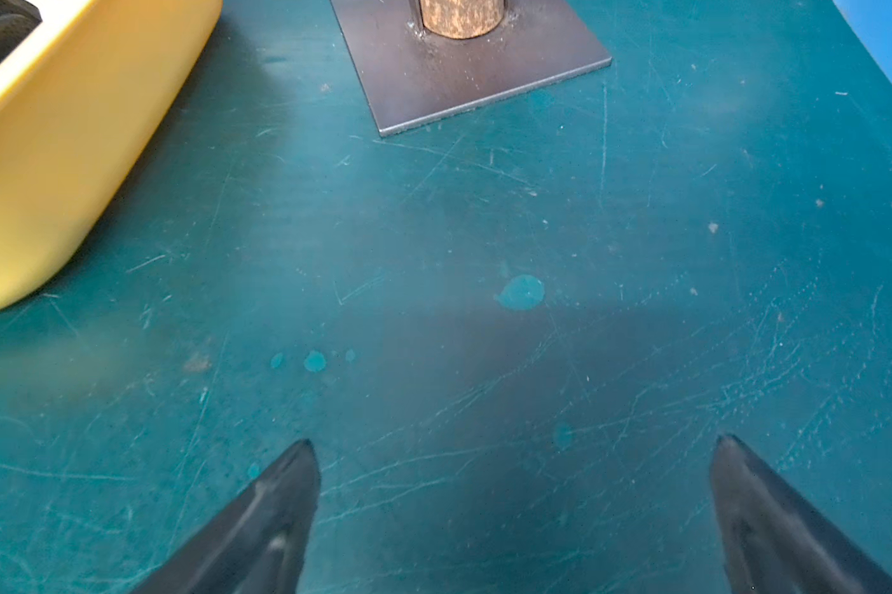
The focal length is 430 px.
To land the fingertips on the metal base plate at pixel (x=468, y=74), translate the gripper 2.8 cm left, 5.5 cm up and 20.9 cm forward.
